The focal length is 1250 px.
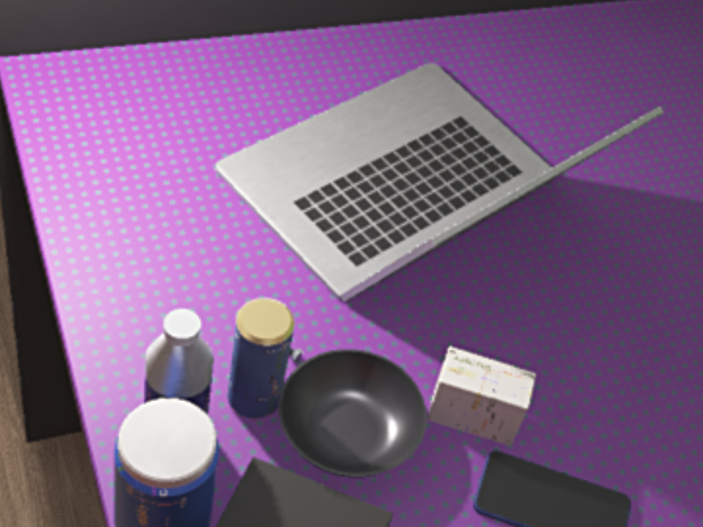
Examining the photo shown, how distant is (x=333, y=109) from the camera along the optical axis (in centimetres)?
151.3

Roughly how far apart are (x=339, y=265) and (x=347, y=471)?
0.255 m

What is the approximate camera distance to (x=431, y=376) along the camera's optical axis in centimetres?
130.2

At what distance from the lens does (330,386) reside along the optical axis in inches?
49.76

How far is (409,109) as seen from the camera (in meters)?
1.532

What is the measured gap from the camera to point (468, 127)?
5.008ft

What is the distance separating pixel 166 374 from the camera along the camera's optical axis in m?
1.102

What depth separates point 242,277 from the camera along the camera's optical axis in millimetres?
1350

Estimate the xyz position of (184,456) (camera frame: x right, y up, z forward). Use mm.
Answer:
(-135, -157, 1038)

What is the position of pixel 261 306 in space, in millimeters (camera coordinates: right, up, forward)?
(-81, -39, 1162)

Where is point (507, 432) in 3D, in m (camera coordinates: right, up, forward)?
(0.156, -0.170, 1.245)

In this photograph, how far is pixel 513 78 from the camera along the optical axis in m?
1.615

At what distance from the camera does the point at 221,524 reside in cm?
111.2
